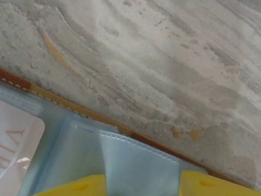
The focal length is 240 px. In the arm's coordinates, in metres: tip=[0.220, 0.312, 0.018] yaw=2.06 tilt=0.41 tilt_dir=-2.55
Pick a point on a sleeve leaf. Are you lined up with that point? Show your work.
Sleeve leaf: pixel (140, 160)
Going straight down, the gripper lands at: (143, 184)
Gap right in the image ≈ -0.001 m
Gap up in the image ≈ 0.009 m
Image right, in the arm's axes = (cos(yaw), sin(yaw)) = (cos(2.06), sin(2.06)) = (-0.470, 0.883)
Image up, in the arm's axes = (-sin(yaw), cos(yaw)) = (-0.883, -0.470)
Move = gap right · image right + gap up · image up = -0.001 · (-0.470, 0.883) + 0.009 · (-0.883, -0.470) = (-0.007, -0.005) m
Goal = tip + move = (0.220, 0.312) + (-0.007, -0.005) = (0.213, 0.307) m
Length of the move = √((-0.007)² + (-0.005)²) = 0.009 m
Lined up (within 0.02 m)? 0.009 < 0.02, so yes
